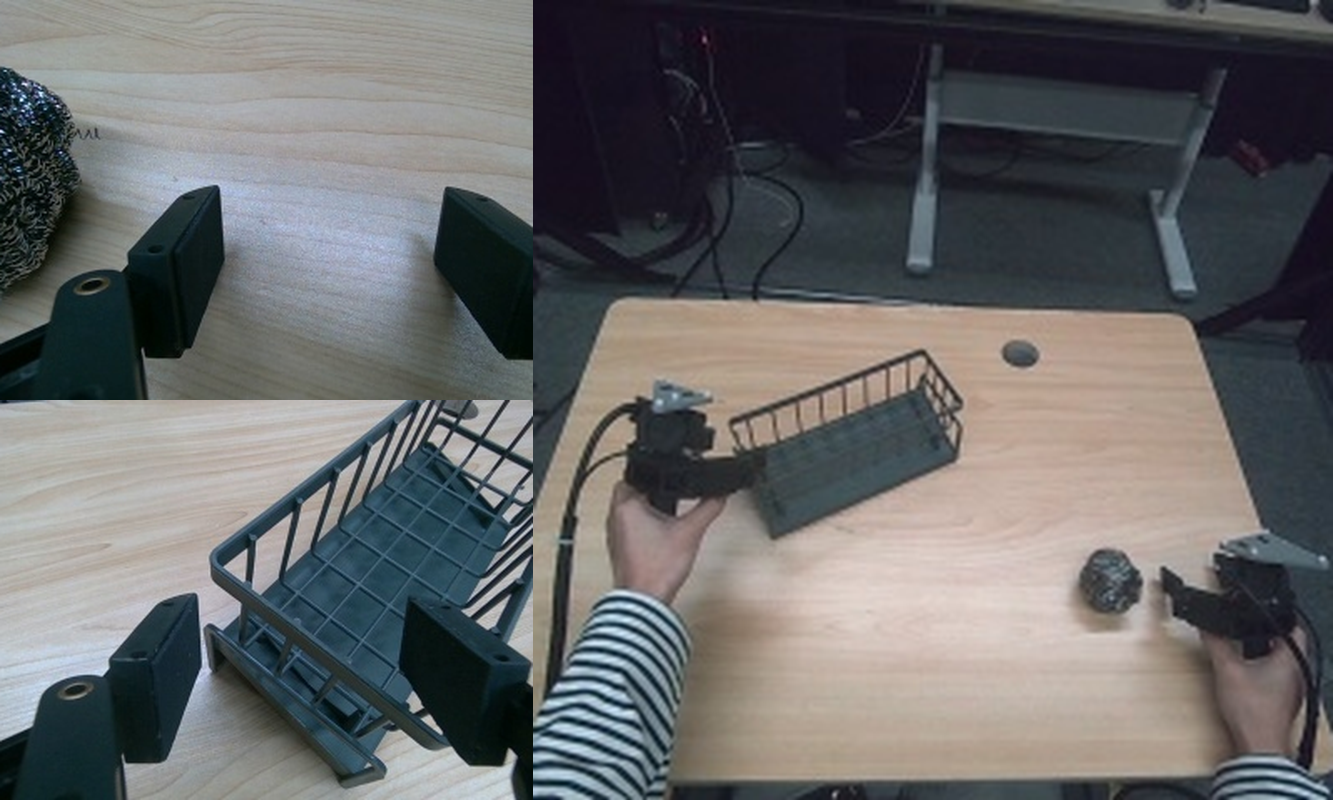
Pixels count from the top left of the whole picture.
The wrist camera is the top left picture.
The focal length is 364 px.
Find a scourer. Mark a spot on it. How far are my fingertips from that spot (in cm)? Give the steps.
Where the fingertips would meet: at (329, 220), depth: about 11.2 cm
Scourer: at (2, 176), depth: about 7.7 cm
Ahead = object depth - fingertip depth = 7.7 - 11.2 = -3.5 cm
Right of the fingertips: about -7.3 cm
Down from the fingertips: about -1.2 cm
Distance = sqrt(ahead^2 + right^2 + down^2) = sqrt((-3.5)^2 + (-7.3)^2 + (-1.2)^2) = 8.2 cm
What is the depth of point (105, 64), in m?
0.14
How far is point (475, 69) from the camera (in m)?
0.15
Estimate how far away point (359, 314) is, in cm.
10.0
